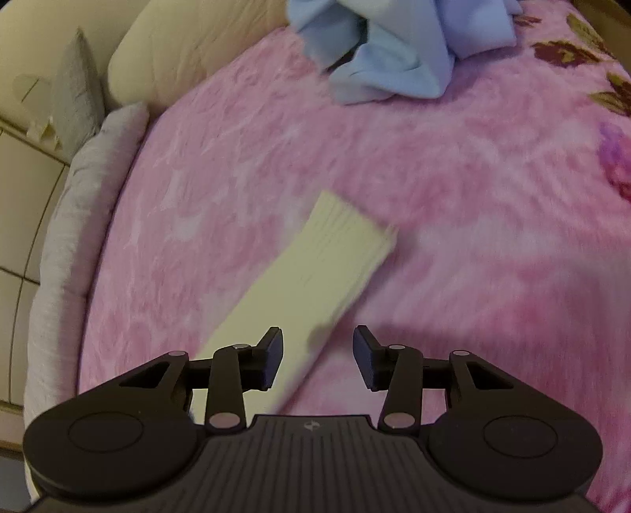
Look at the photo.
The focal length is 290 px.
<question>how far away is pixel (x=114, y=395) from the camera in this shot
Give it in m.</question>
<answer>It's about 0.06 metres away.</answer>
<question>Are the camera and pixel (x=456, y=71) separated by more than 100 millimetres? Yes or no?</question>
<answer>Yes</answer>
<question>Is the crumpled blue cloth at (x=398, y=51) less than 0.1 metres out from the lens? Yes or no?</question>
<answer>No</answer>
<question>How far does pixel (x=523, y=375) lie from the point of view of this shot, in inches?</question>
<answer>That's 4 inches.</answer>
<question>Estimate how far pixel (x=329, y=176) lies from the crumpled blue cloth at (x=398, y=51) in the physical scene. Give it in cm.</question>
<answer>That's roughly 12 centimetres.</answer>
